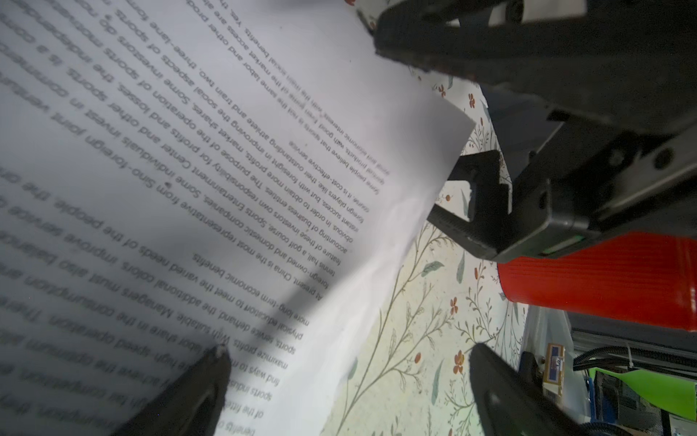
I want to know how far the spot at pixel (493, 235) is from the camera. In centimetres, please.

14.7 cm from the camera.

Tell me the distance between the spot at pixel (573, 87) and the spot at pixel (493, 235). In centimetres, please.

About 10.5 cm apart.

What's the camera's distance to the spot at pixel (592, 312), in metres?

0.249 m or so.

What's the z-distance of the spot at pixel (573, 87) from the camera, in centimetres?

That's 5.6 cm.

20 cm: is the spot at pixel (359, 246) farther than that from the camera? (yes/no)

No.

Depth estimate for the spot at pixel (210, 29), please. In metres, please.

Estimated at 0.103 m.

